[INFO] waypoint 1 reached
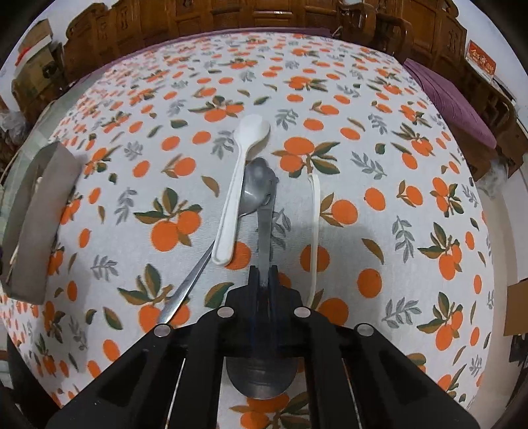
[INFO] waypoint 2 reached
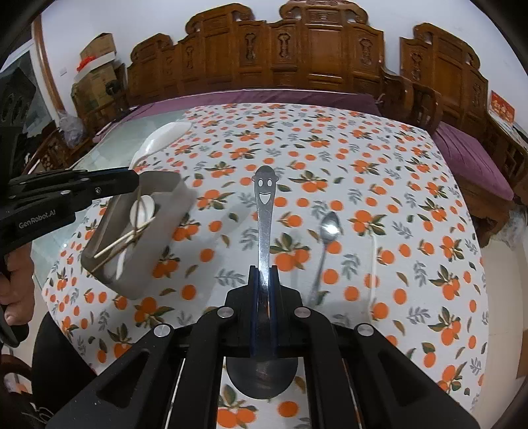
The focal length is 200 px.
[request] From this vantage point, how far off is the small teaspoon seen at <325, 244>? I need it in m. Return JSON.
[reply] {"estimate_m": 0.260}
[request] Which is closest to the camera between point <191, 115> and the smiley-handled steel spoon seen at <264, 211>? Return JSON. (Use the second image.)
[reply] {"estimate": "smiley-handled steel spoon seen at <264, 211>"}
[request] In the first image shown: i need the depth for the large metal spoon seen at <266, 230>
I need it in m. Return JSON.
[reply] {"estimate_m": 0.142}
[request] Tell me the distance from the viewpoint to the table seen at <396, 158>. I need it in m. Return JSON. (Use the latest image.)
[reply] {"estimate_m": 0.360}
